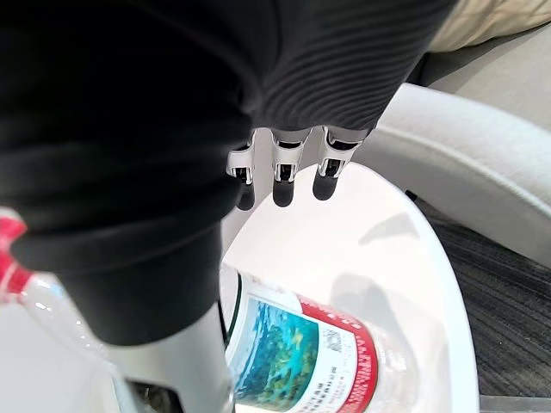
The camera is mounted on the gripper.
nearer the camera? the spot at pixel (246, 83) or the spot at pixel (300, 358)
spot at pixel (246, 83)
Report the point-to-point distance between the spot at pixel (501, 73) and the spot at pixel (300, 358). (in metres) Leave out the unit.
0.442
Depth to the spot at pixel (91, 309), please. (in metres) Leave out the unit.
0.055
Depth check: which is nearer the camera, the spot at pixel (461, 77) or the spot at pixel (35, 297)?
spot at pixel (35, 297)
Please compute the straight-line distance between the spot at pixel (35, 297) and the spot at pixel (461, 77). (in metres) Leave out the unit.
0.543
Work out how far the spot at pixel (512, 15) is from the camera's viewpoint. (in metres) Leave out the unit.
0.316
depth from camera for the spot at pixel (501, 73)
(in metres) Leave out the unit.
0.337
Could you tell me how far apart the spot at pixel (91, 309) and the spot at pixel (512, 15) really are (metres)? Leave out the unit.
0.515
